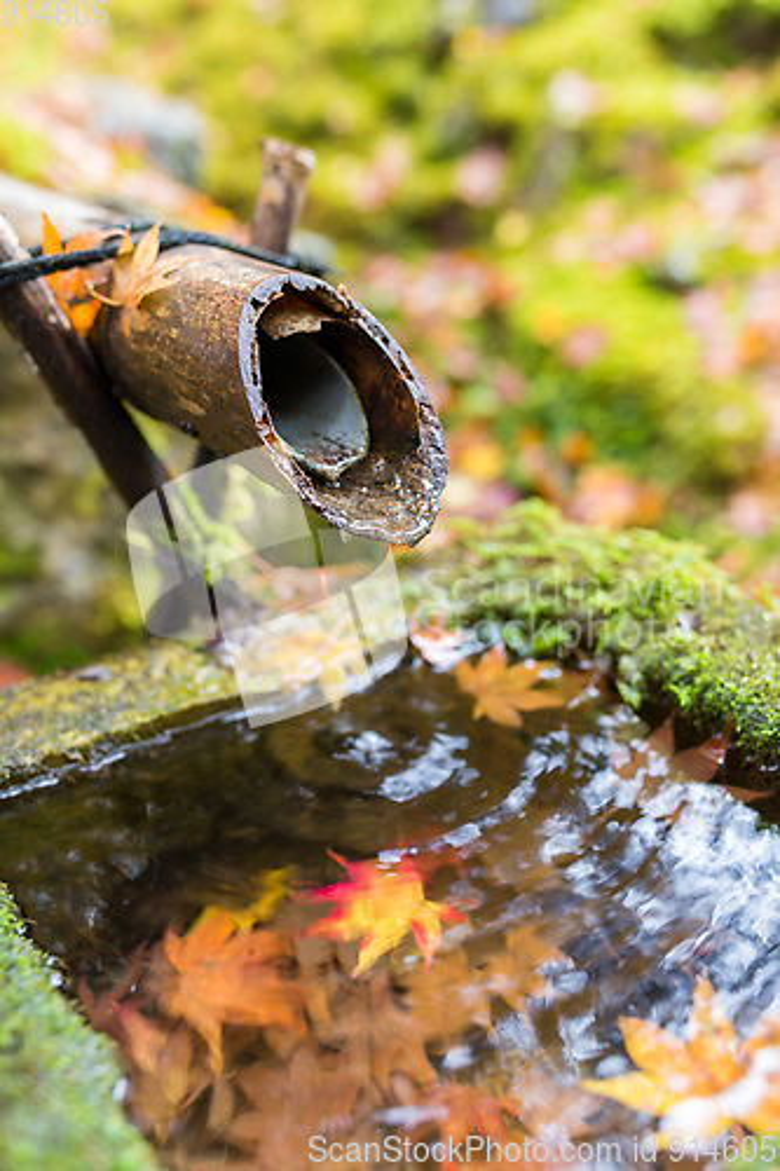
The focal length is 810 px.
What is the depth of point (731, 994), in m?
0.275
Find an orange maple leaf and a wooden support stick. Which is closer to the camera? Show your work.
Orange maple leaf: at (228, 980), depth ≈ 28.0 cm
Wooden support stick: at (279, 193), depth ≈ 40.7 cm
Compare the depths: 28.0 < 40.7
Closer to the camera: orange maple leaf
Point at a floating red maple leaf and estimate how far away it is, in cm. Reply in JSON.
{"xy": [382, 909], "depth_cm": 30.1}
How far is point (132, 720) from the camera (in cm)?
36.1
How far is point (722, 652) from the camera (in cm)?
36.2
